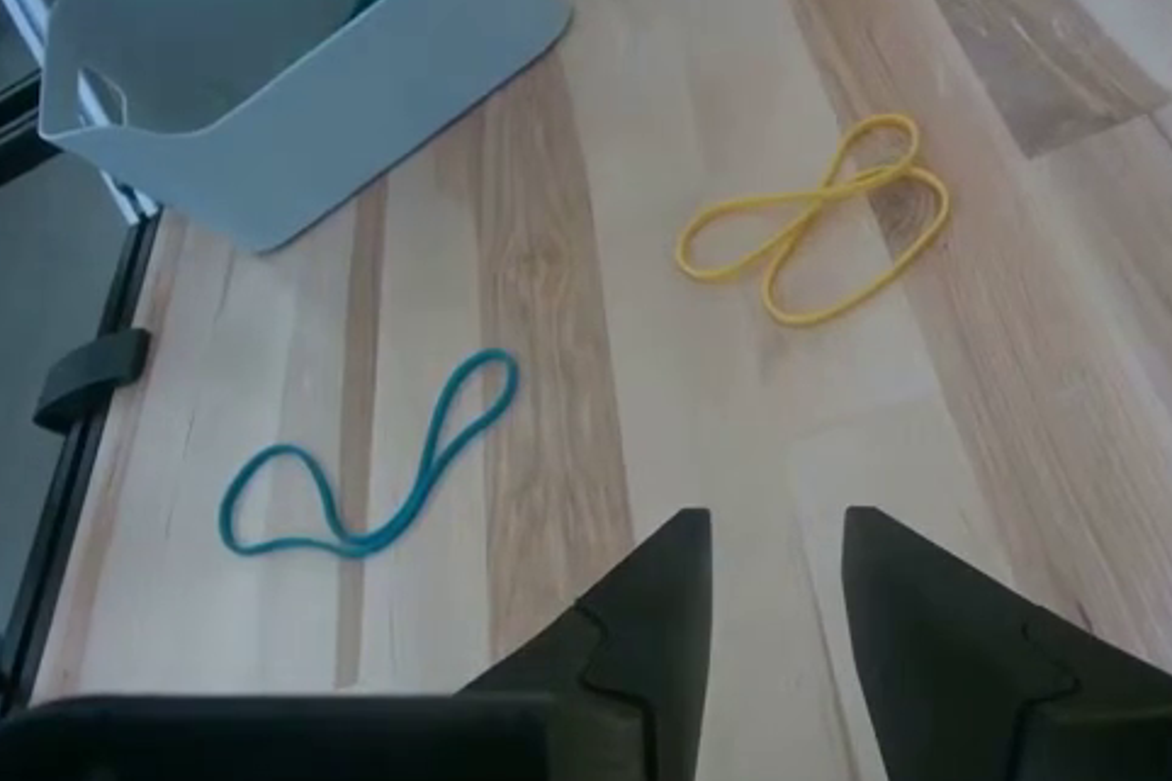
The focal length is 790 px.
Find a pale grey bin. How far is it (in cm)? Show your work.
Pixel: (271, 100)
Opposite edges: (42, 104), (470, 104)
Size in the image = 470 − 42 = 428 px
True size ≈ 16.0 cm
Depth = focal length × true size / size in the image = 790 × 16.0 / 428 = 29.5 cm
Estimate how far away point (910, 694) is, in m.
0.080
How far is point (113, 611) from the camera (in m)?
0.273
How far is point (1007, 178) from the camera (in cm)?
21.7
